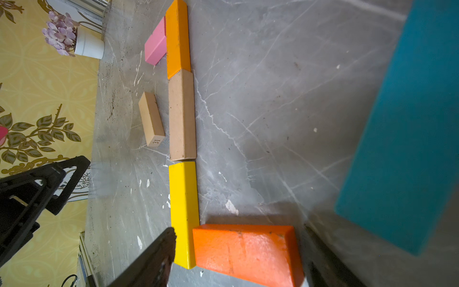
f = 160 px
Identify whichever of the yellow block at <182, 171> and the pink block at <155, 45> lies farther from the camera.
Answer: I think the pink block.
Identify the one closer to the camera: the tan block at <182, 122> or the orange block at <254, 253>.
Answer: That's the orange block.
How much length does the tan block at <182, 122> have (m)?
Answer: Roughly 0.088m at its longest.
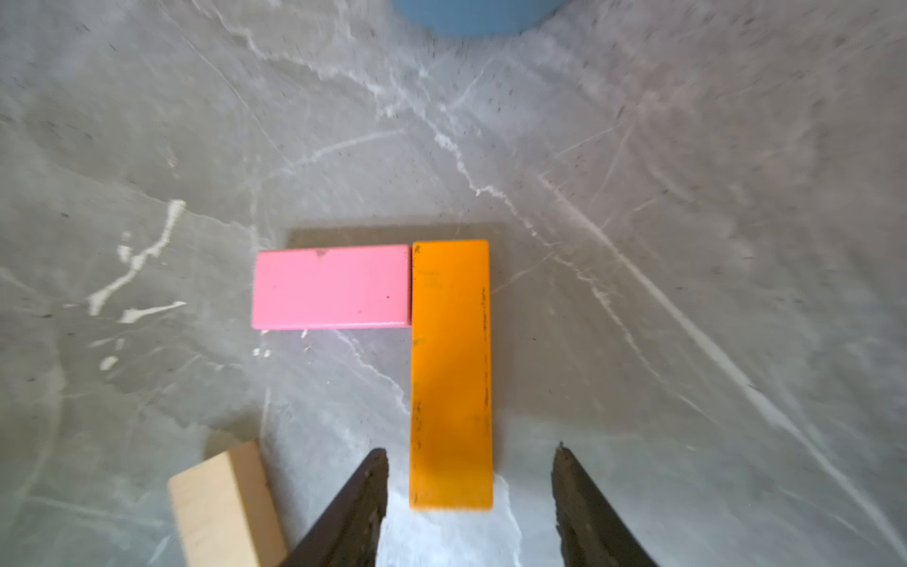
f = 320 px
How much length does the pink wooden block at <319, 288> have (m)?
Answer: Roughly 0.060m at its longest.
